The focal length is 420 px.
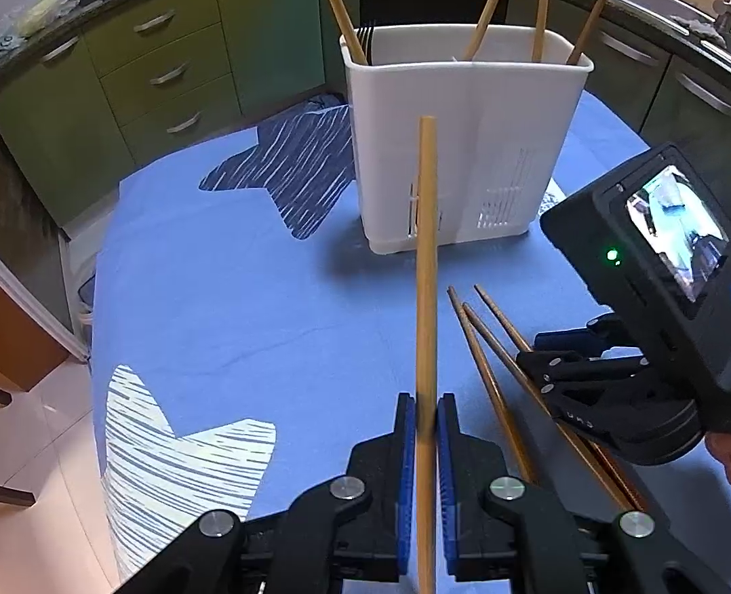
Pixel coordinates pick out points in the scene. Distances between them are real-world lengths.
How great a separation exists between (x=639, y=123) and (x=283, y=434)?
860mm

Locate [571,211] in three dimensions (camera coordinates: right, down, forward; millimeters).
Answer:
(69, -30, 128)

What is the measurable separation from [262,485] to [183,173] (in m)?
0.325

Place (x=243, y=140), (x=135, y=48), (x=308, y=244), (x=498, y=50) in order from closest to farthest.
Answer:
1. (x=498, y=50)
2. (x=308, y=244)
3. (x=243, y=140)
4. (x=135, y=48)

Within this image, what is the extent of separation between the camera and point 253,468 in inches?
9.38

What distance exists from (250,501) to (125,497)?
0.096 meters

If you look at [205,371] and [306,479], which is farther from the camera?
[205,371]

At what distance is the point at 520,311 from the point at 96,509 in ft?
3.853

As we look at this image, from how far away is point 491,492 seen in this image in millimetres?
73

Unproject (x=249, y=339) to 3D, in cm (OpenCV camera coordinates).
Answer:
(-8.3, 3.0, 28.9)

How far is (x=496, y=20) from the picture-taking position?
0.813 meters

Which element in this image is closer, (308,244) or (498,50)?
(498,50)

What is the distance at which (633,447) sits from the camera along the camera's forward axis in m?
0.129

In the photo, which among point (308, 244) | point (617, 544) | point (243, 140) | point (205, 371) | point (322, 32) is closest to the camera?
point (617, 544)

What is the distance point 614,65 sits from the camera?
2.090 ft

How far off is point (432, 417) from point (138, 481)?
227mm

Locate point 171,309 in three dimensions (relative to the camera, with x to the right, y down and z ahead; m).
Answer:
(-0.156, 0.009, 0.309)

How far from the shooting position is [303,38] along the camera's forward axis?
1.450 metres

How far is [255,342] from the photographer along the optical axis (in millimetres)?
287

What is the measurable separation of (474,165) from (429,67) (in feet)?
0.266

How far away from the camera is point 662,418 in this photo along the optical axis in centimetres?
11.6

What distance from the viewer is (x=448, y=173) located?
255 mm

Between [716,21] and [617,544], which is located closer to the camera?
[617,544]
